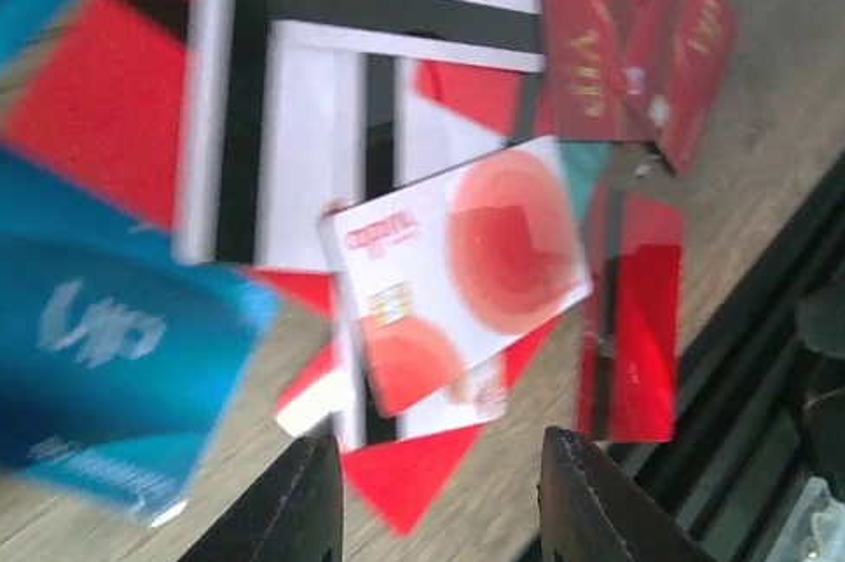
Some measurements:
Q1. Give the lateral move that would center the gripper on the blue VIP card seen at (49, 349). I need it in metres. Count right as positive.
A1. -0.075

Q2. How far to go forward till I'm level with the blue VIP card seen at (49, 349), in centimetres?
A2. 3.6

